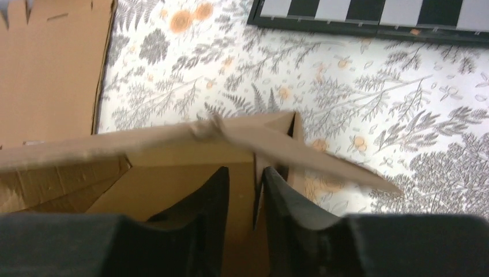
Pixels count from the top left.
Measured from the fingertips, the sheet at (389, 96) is 22 cm away.
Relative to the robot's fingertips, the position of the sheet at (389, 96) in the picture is higher.
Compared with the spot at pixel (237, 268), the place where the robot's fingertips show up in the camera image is higher.
